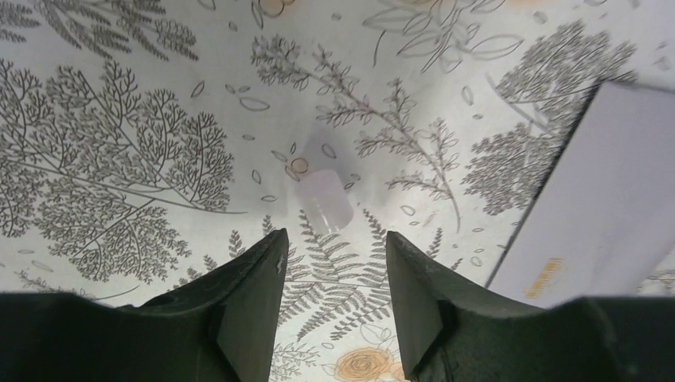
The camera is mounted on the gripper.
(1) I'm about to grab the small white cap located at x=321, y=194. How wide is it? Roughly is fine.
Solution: 0.02 m
